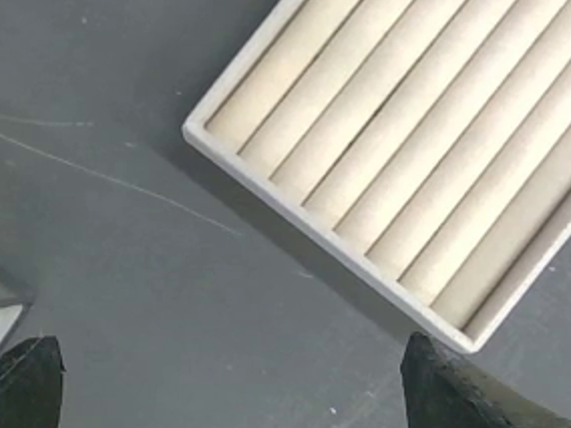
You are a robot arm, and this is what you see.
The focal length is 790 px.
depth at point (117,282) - 303 millimetres
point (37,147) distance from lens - 304 millimetres
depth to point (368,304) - 310 millimetres
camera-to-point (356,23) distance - 303 millimetres
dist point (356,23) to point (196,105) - 71 millimetres
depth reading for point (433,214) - 298 millimetres
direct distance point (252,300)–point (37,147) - 104 millimetres
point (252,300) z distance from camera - 306 millimetres
